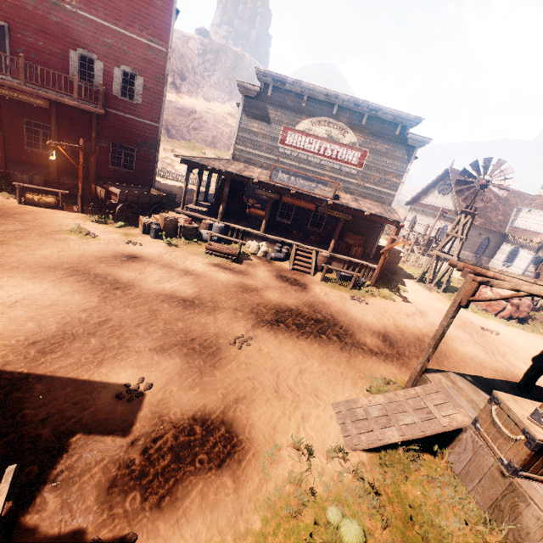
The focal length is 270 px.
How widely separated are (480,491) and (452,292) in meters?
16.5

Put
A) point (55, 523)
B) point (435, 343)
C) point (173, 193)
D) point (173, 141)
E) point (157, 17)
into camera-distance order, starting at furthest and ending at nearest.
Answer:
1. point (173, 141)
2. point (173, 193)
3. point (157, 17)
4. point (435, 343)
5. point (55, 523)

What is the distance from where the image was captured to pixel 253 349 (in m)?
7.20

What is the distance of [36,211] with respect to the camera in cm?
1191

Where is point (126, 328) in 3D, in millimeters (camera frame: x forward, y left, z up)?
(6598, 3515, -1392)

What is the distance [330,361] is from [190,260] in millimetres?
7147

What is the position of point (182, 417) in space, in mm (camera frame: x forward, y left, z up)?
(4867, 1589, -2609)

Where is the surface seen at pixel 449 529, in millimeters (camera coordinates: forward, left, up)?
(4258, -2788, -4038)

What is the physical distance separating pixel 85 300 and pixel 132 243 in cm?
487

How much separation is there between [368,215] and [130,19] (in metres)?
16.6

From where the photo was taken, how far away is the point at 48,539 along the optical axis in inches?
120

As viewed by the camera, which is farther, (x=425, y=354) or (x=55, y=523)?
(x=425, y=354)

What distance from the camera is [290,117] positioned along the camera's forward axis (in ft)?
48.7

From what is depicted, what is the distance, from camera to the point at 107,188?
13281mm

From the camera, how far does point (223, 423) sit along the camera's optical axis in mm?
4969

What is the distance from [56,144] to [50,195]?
2.96 m

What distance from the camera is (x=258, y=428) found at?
5.06 m

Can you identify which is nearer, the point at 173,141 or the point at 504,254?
the point at 504,254

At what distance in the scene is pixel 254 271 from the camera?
12.4 m

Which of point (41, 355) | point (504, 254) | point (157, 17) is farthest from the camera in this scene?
point (504, 254)

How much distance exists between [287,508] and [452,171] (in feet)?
127

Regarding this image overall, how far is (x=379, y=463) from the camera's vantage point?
5.00m

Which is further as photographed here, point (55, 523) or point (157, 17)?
point (157, 17)
